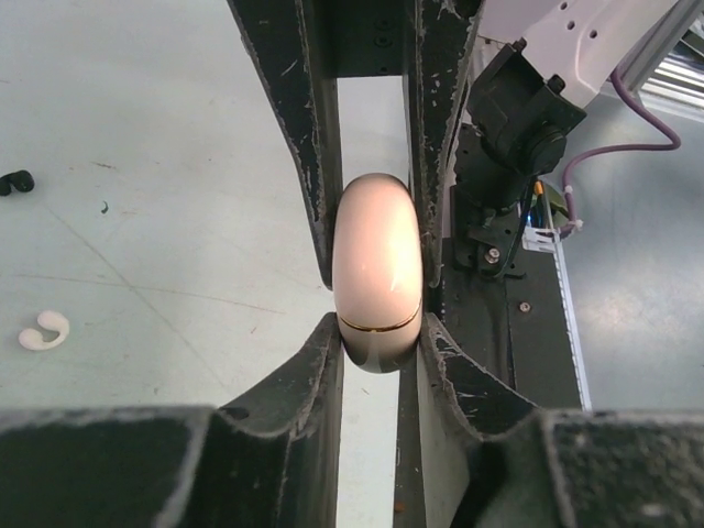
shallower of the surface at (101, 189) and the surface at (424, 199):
The surface at (424, 199).
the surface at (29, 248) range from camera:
0.37 meters.
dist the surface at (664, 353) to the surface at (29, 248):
0.54 meters.
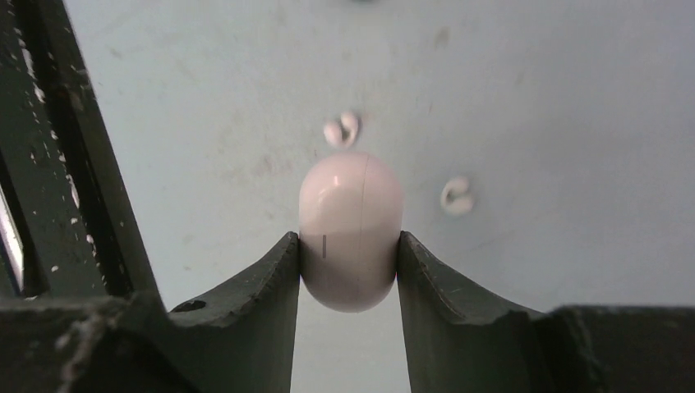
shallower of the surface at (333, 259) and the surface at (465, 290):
The surface at (465, 290).
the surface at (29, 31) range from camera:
0.26 meters.
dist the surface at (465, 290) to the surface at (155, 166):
0.26 meters.
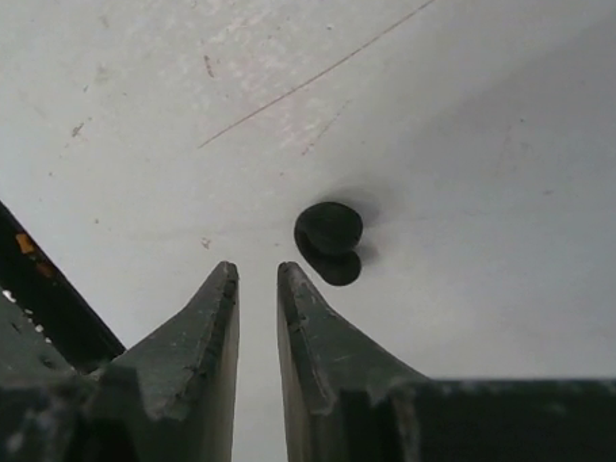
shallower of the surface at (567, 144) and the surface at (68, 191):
The surface at (567, 144).
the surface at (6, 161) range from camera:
0.21 meters.
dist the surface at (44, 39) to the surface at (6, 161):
0.06 meters.
